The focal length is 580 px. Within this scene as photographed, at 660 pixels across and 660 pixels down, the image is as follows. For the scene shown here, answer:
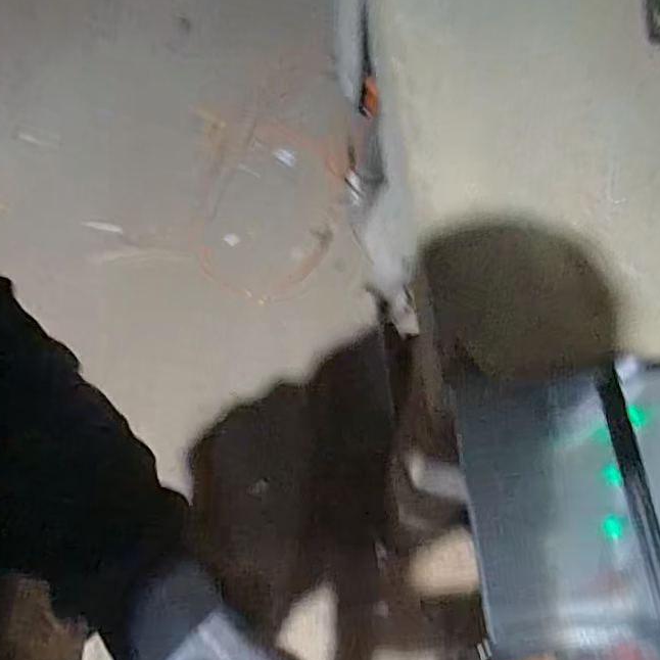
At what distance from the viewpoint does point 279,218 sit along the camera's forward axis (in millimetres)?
1847

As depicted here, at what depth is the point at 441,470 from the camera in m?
0.953

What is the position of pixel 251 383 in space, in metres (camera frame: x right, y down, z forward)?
(-0.212, 0.149, 1.608)

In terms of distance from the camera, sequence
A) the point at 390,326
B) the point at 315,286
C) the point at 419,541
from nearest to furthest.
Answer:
the point at 390,326 < the point at 419,541 < the point at 315,286

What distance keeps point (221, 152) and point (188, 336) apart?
572mm

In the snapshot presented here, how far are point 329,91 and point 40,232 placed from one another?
902 mm

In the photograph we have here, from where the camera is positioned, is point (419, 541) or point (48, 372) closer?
point (48, 372)

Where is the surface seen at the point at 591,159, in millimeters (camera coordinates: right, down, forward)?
(278, -181, 608)

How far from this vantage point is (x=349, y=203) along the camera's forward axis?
1794 mm

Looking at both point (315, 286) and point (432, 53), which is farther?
point (315, 286)

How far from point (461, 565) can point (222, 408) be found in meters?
0.747

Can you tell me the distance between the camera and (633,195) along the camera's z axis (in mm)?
578

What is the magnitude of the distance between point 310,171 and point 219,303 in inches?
18.58

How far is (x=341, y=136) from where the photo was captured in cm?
158.0

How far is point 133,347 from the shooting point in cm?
174.1

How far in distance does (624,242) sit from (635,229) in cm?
2.2

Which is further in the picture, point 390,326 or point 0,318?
point 390,326

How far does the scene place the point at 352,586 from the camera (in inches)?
49.92

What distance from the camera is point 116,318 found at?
174.7 centimetres

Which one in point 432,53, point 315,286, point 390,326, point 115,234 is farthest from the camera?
point 115,234

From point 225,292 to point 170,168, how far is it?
536mm

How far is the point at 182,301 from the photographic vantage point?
1723 mm

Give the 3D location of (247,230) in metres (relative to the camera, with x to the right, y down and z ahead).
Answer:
(-0.250, -0.304, 1.857)
